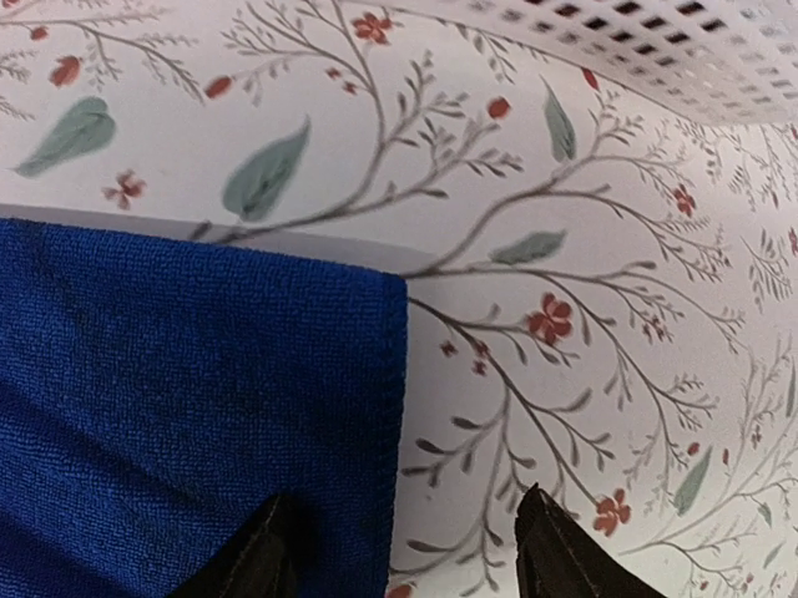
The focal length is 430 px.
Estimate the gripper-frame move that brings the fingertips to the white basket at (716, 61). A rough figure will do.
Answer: 10 centimetres to the right, 11 centimetres up and 5 centimetres forward
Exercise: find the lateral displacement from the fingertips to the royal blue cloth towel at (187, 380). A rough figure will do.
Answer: 5 centimetres to the left
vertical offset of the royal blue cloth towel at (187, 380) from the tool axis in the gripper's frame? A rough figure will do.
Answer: 3 centimetres up
